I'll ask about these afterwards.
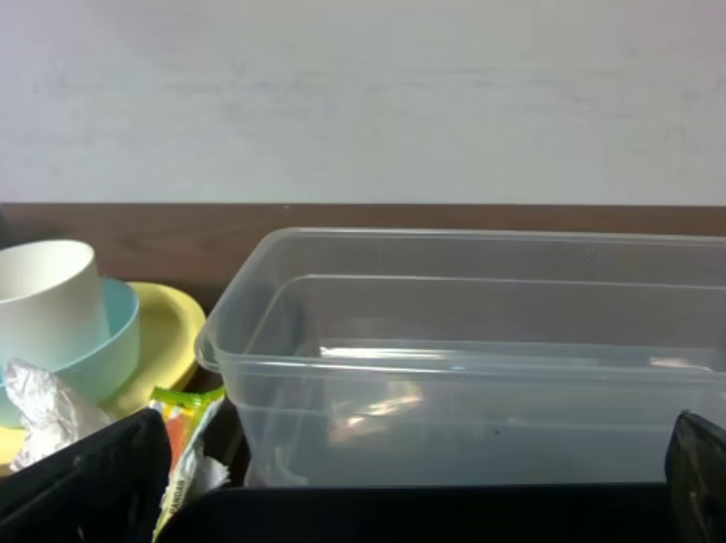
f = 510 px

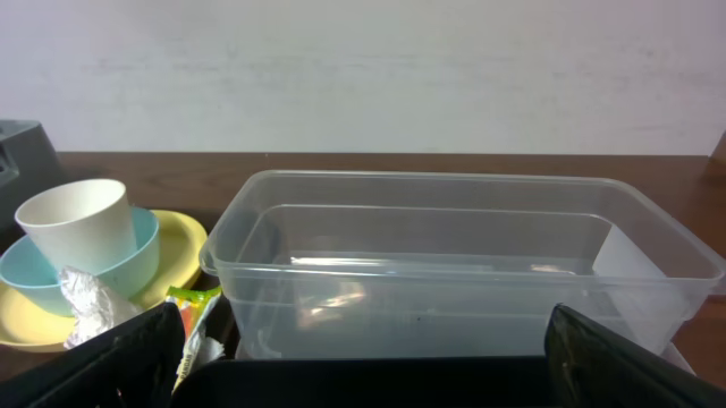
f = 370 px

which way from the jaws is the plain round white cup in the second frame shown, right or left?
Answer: left
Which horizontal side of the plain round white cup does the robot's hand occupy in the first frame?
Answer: right
